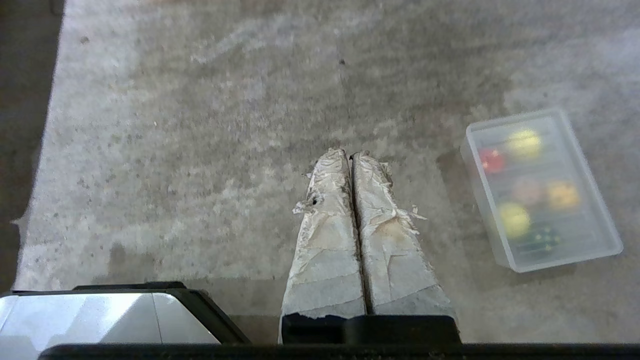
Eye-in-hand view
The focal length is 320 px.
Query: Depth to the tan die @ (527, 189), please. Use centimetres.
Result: 57.7
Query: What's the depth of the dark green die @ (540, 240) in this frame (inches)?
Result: 21.6
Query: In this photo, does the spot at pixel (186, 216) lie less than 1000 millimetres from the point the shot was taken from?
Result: Yes
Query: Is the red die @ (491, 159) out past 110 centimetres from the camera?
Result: No
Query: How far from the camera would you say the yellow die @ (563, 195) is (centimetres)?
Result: 57.0
